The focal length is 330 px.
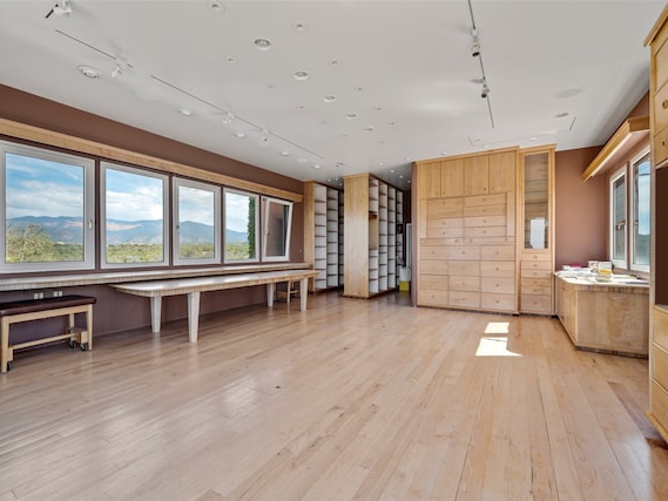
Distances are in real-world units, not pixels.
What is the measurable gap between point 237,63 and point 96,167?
2790 millimetres

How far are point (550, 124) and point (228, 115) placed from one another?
15.2 feet

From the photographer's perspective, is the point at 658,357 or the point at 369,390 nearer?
the point at 658,357

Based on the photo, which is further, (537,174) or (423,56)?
(537,174)

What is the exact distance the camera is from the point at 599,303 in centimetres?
400

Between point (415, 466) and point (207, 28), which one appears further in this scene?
point (207, 28)

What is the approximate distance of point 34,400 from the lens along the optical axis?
102 inches

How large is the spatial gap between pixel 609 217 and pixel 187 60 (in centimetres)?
672

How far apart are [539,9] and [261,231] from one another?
6201mm

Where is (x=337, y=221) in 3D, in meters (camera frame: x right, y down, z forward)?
(0.09, -0.88, 10.00)

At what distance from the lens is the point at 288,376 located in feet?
10.4

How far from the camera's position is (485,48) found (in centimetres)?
309

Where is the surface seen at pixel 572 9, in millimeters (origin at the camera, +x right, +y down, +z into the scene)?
(1822, -1844, 2611)

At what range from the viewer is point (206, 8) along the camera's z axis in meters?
2.54

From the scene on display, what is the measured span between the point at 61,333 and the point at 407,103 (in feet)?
17.4

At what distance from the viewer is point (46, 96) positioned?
4008 mm

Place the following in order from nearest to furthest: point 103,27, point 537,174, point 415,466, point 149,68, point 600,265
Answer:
point 415,466
point 103,27
point 149,68
point 600,265
point 537,174

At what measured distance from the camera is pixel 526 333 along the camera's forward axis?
4.87 metres

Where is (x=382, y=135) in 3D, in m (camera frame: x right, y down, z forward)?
(0.77, -1.86, 5.43)

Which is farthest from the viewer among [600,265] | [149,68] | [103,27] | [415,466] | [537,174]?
[537,174]

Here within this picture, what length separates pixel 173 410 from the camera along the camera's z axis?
2473mm

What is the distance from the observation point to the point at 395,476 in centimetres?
177

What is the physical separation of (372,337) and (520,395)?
2.08m
